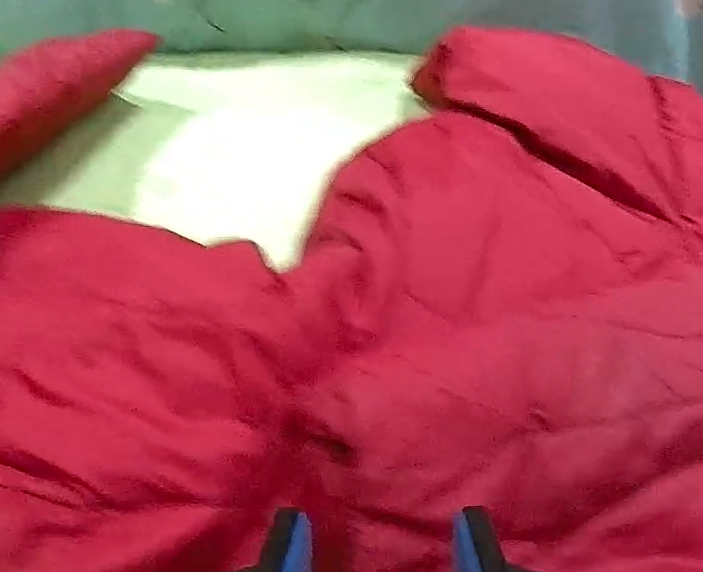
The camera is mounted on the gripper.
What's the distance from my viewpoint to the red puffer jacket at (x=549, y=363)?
The camera is 5.7 inches from the red puffer jacket at (x=549, y=363).
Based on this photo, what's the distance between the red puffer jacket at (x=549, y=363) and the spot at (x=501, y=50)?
Roughly 7.6 inches.
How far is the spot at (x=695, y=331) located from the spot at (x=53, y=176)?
Around 11.8 inches, point to point.
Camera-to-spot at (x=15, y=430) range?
Roughly 5.5 inches from the viewpoint.
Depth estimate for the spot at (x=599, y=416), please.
5.6 inches or so.
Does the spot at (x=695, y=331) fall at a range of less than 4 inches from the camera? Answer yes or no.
no
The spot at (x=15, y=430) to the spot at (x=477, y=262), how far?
Close to 5.9 inches.
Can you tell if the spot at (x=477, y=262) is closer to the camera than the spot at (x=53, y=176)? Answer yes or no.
yes
